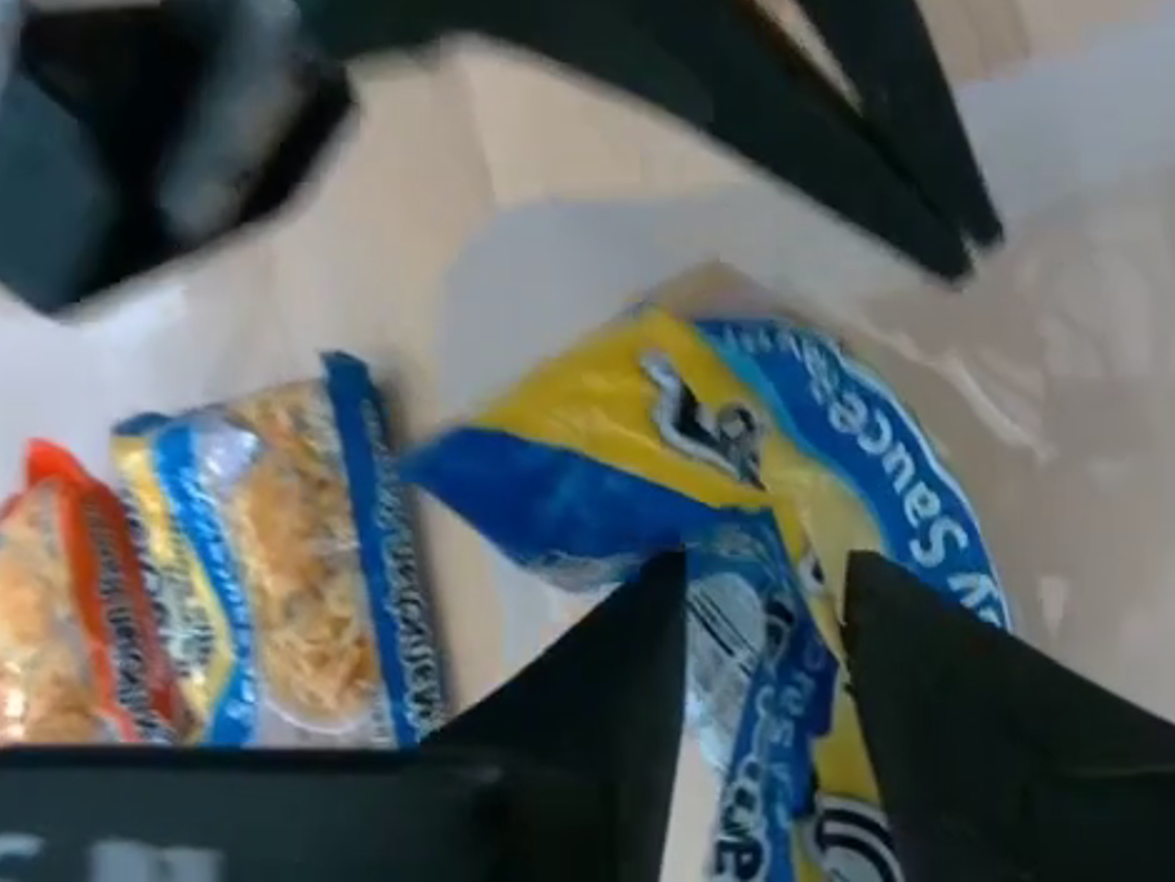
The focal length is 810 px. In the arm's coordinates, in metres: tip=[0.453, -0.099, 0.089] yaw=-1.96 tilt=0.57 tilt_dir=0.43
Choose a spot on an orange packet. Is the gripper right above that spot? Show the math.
Orange packet: at (43, 660)
Spot straight below the gripper: (762, 581)
Error right in the picture: about -0.278 m
Error up in the picture: about -0.051 m
Picture right, in the arm's axes = (cos(yaw), sin(yaw)) = (cos(-1.96), sin(-1.96)) = (-0.379, -0.925)
Picture up, in the arm's axes = (-sin(yaw), cos(yaw)) = (0.925, -0.379)
Move = error right * picture right + error up * picture up = -0.278 * (-0.379, -0.925) + (-0.051) * (0.925, -0.379) = (0.058, 0.276) m
Target = tip + move = (0.453, -0.099) + (0.058, 0.276) = (0.511, 0.177) m
Distance to move = sqrt(0.058^2 + 0.276^2) = 0.282 m
Lined up (within 0.02 m)? 0.282 >= 0.02, so no
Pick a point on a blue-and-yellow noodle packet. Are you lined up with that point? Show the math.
Blue-and-yellow noodle packet: at (266, 503)
Spot straight below the gripper: (762, 581)
Error right in the picture: about -0.170 m
Error up in the picture: about 0.005 m
Picture right, in the arm's axes = (cos(yaw), sin(yaw)) = (cos(-1.96), sin(-1.96)) = (-0.379, -0.925)
Picture up, in the arm's axes = (-sin(yaw), cos(yaw)) = (0.925, -0.379)
Move = error right * picture right + error up * picture up = -0.170 * (-0.379, -0.925) + 0.005 * (0.925, -0.379) = (0.069, 0.155) m
Target = tip + move = (0.453, -0.099) + (0.069, 0.155) = (0.522, 0.056) m
Distance to move = sqrt(0.069^2 + 0.155^2) = 0.170 m
Lined up (within 0.02 m)? 0.170 >= 0.02, so no
